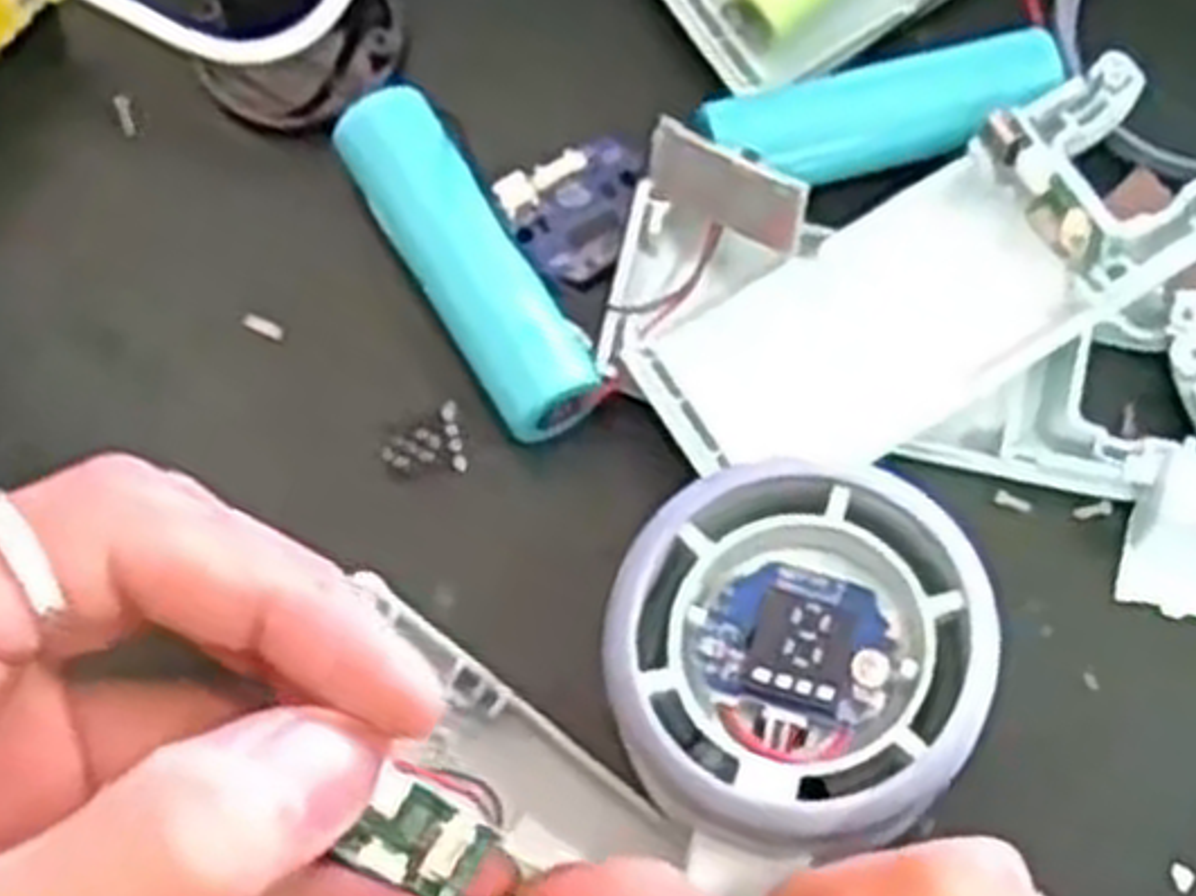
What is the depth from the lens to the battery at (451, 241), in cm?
31.7
